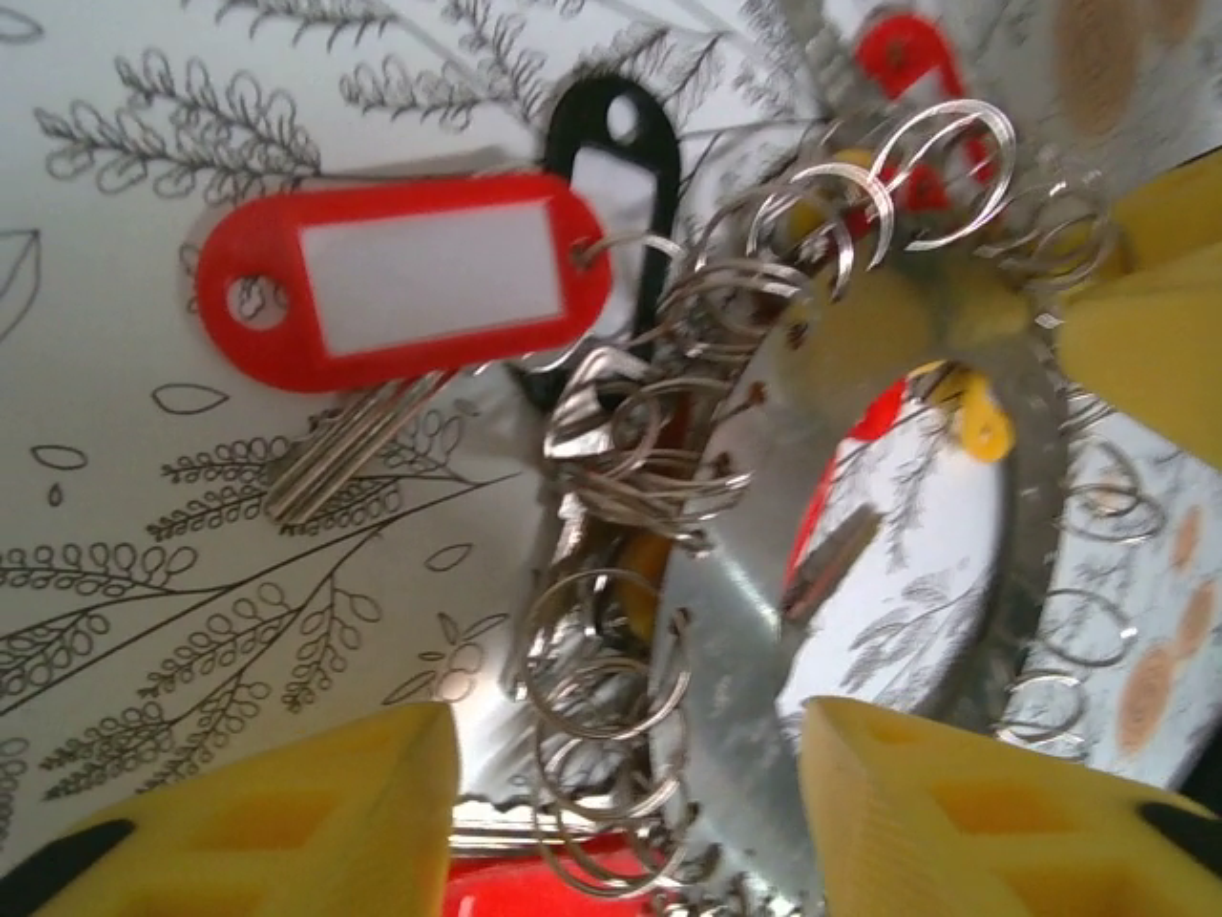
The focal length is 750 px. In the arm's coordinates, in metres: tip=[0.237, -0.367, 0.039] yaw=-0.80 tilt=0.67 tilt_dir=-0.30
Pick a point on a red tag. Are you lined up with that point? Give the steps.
Red tag: at (409, 277)
Spot straight below the gripper: (552, 675)
Offset right in the image ≈ -0.019 m
Offset up in the image ≈ 0.056 m
Image right, in the arm's axes = (cos(yaw), sin(yaw)) = (cos(-0.80), sin(-0.80)) = (0.697, -0.717)
Image up, in the arm's axes = (-sin(yaw), cos(yaw)) = (0.717, 0.697)
Move = offset right × image right + offset up × image up = -0.019 × (0.697, -0.717) + 0.056 × (0.717, 0.697) = (0.027, 0.053) m
Target = tip + move = (0.237, -0.367) + (0.027, 0.053) = (0.264, -0.314) m
Length of the move = √(0.027² + 0.053²) = 0.059 m
Lined up (within 0.02 m)? 0.059 ≥ 0.02, so no
